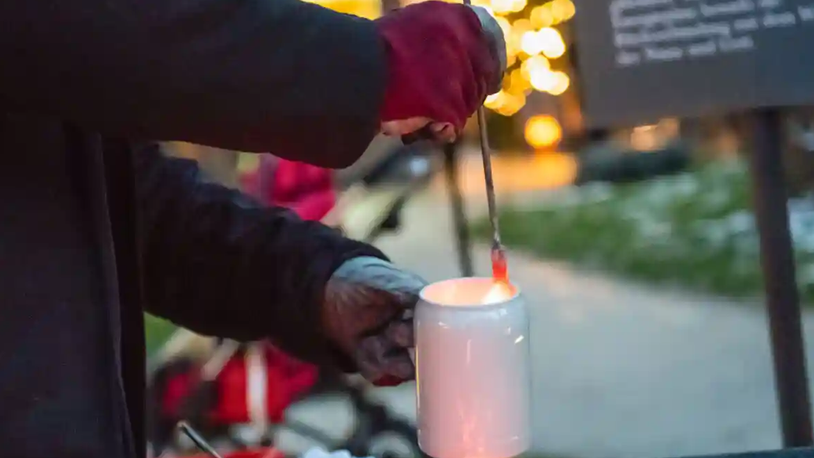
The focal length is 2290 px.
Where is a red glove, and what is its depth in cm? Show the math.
Pixel: (438, 67)
Edge pixels: (407, 133), (466, 6)
Span in pixels = sqrt((466 - 407)**2 + (133 - 6)**2) = 140 px
Physical span ~ 11.3 cm
Distance from the camera = focal length * physical span / span in pixels = 2290 * 11.3 / 140 = 184.8 cm
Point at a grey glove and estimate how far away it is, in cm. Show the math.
Pixel: (372, 317)
Edge pixels: (359, 257), (388, 385)
Span in pixels = sqrt((388 - 359)**2 + (385 - 257)**2) = 131 px
Physical span ~ 12.7 cm
Distance from the camera = focal length * physical span / span in pixels = 2290 * 12.7 / 131 = 222.0 cm
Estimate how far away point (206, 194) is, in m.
2.32
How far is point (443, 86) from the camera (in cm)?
185.2
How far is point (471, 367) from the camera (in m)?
1.97
